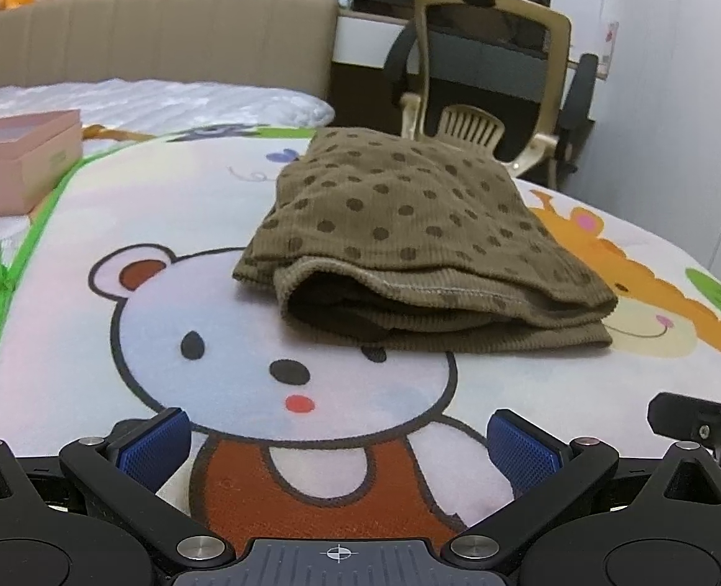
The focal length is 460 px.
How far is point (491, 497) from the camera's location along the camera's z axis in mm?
165

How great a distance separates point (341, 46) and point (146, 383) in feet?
4.561

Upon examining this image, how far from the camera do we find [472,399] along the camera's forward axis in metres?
0.214

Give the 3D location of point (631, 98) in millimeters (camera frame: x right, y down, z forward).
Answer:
(846, -606, 1183)

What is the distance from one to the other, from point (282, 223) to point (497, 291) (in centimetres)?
12.6

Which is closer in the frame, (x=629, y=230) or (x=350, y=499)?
(x=350, y=499)

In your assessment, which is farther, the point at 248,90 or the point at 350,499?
the point at 248,90

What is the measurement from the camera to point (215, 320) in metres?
0.234

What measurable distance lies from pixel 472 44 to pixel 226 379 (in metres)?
1.416

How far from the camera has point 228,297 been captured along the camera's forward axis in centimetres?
25.4

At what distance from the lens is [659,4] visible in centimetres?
96.2

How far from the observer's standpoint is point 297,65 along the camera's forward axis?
4.189 ft

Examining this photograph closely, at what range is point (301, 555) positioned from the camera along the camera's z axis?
0.059 m

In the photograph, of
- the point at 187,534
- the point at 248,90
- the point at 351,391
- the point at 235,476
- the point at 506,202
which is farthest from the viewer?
the point at 248,90

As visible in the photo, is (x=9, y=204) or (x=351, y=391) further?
(x=9, y=204)

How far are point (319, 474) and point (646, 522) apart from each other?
0.125 m

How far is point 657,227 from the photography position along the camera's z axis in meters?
1.053

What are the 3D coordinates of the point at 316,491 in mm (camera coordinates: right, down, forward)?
(-15, 71, 157)

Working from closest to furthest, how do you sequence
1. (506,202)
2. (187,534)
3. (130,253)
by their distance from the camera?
(187,534) → (130,253) → (506,202)

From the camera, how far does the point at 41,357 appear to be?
0.181 m

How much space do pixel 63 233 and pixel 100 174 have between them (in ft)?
0.473

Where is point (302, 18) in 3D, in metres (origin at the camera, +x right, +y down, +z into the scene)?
(-0.163, -0.820, 1.216)

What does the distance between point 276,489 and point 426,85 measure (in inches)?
52.78
